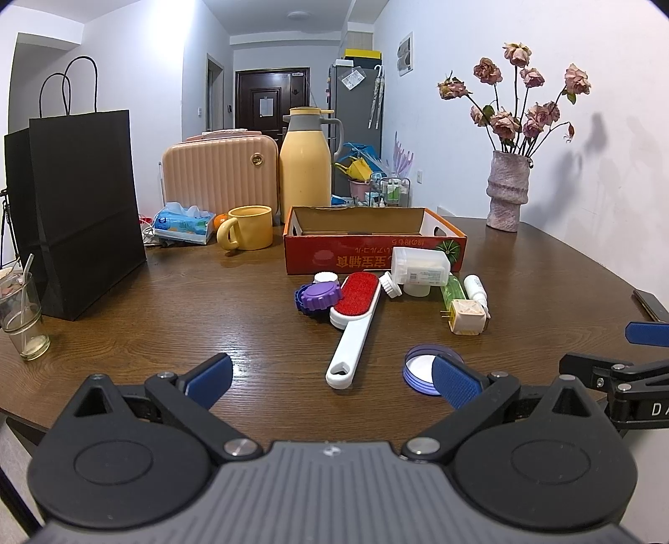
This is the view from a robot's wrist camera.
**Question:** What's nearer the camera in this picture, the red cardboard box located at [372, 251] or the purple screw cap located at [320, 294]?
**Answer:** purple screw cap

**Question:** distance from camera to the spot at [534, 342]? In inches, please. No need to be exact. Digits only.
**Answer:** 14

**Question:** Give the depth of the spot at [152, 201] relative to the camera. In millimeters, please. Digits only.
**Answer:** 2666

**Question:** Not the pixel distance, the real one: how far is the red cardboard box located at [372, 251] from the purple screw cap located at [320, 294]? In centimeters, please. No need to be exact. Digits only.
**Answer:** 17

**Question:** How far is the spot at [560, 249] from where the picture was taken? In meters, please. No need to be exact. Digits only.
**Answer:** 0.73

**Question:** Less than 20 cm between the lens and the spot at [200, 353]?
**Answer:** nope

